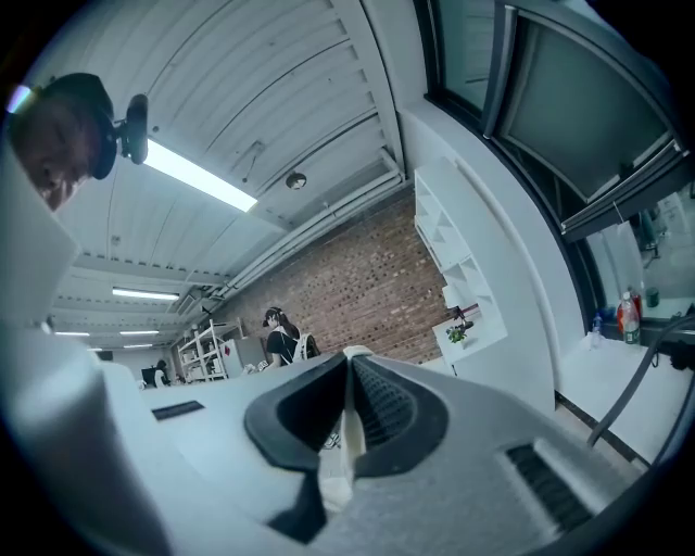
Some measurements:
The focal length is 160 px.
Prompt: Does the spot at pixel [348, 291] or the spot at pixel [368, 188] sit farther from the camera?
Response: It would be the spot at pixel [348, 291].

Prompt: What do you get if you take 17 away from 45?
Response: It's 28.

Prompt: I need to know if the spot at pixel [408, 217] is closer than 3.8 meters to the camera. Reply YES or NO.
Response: YES

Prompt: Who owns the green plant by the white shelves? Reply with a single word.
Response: Unknown

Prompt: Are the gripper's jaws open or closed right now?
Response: They look closed.

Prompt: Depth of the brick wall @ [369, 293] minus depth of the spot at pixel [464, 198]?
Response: Roughly 1.29 meters.

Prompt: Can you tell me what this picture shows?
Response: It's a tilted fisheye view past a gripper into a bright room with a brick wall, white shelves, a window and a few people, one of them wearing a cap close to the camera.

